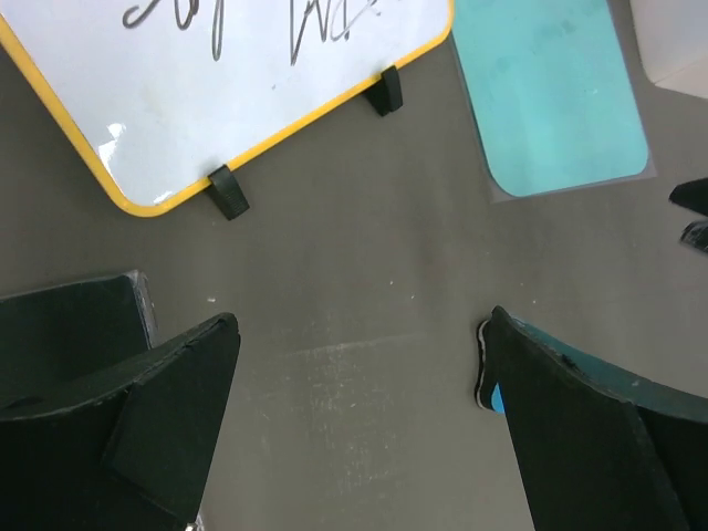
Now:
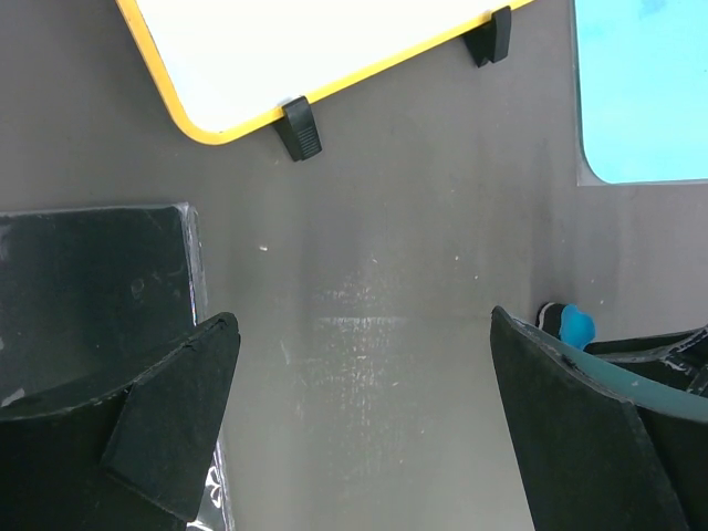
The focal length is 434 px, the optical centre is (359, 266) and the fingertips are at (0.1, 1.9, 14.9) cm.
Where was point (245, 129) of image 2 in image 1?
[178, 200]
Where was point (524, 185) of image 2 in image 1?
[443, 210]
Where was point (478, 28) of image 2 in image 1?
[373, 86]
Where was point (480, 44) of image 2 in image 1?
[378, 99]
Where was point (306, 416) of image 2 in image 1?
[272, 447]
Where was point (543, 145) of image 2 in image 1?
[453, 173]
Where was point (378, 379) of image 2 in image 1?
[336, 403]
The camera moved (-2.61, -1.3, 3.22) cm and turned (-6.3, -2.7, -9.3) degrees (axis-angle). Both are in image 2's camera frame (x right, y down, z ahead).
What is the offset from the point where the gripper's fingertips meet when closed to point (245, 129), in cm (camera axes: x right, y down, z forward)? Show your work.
In image 1: (178, 200)
Lens distortion: small
Without the rotation = (178, 200) rotated by (6.3, 2.7, 9.3) degrees = (214, 125)
Shift in x = 214 - 245 = -31 px
Pixels from centre = 214 - 359 = -145 px
Depth = (focal length * move right - pixels from centre * move ahead) / shift = (434 * (-2.61) - (-145) * 3.22) / (-31) = (-1132.74 - (-466.9)) / (-31) = -665.84 / (-31) = 21.5 cm
Right of the camera = (x - centre x) * depth / focal length = (245 - 359) * 21.5 / 434 = -5.6 cm
Down from the camera = (y - centre y) * depth / focal length = (129 - 266) * 21.5 / 434 = -6.8 cm
From the fingertips = (right, down, depth) - fingertips = (-5.6, -6.8, 21.5) - (0.1, 1.9, 14.9) = (-5.7, -8.7, 6.6) cm
Would the fingertips close on that exact spot? no
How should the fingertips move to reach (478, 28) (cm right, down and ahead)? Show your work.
In image 1: (373, 86)
Lens distortion: small
Without the rotation = (373, 86) rotated by (6.3, 2.7, 9.3) degrees = (429, 33)
Shift in x = 429 - 478 = -49 px
Pixels from centre = 429 - 359 = 70 px
Depth = (focal length * move right - pixels from centre * move ahead) / shift = (434 * (-2.61) - 70 * 3.22) / (-49) = (-1132.74 - 225.4) / (-49) = -1358.14 / (-49) = 27.7 cm
Right of the camera ≈ 7.7 cm
Down from the camera ≈ -15.4 cm
From the fingertips = (right, down, depth) - fingertips = (7.7, -15.4, 27.7) - (0.1, 1.9, 14.9) = (7.6, -17.3, 12.8) cm
Would the fingertips close on that exact spot? no
